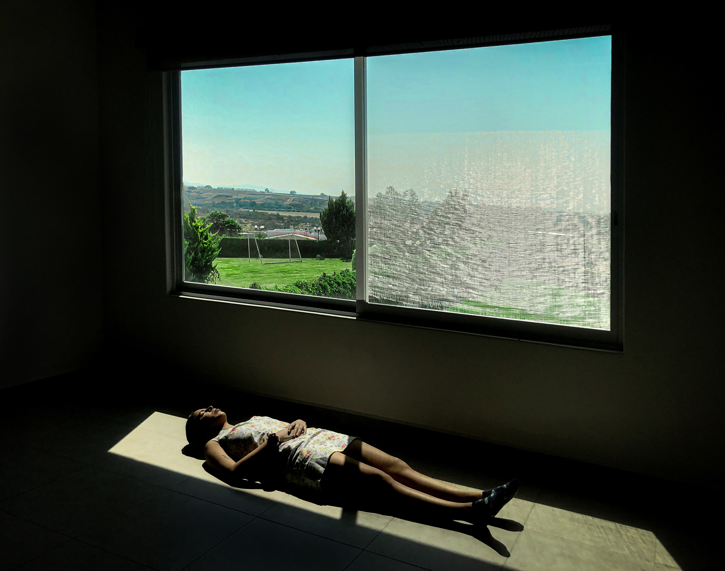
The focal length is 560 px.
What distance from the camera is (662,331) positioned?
102 inches

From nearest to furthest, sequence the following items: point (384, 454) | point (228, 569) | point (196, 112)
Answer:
point (228, 569) → point (384, 454) → point (196, 112)

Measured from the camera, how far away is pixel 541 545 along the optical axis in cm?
222

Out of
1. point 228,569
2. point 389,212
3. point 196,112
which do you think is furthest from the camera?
point 196,112

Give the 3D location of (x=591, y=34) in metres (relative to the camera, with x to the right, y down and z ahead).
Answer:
(1.07, -1.18, 2.63)

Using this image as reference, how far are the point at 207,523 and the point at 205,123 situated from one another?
8.91ft

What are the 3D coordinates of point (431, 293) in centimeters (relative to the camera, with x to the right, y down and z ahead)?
(39, 5, 320)

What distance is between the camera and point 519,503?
2547mm

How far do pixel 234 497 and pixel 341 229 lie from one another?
1682 millimetres

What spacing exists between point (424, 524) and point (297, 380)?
1.46 metres

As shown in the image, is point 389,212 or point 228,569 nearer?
point 228,569

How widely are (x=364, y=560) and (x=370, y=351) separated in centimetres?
135

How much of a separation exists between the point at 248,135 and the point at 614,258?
244cm

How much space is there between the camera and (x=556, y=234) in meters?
2.84

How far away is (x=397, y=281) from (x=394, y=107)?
0.99 m

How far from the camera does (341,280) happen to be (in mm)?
3537

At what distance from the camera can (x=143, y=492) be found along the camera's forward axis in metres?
2.62

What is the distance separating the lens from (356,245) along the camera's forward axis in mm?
3393

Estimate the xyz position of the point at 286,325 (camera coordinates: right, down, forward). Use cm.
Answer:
(-49, 26, 362)

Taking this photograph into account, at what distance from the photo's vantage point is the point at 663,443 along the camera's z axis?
2.61 m

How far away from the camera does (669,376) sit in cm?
257

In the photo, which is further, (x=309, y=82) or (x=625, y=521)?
(x=309, y=82)

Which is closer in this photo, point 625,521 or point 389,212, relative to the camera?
point 625,521
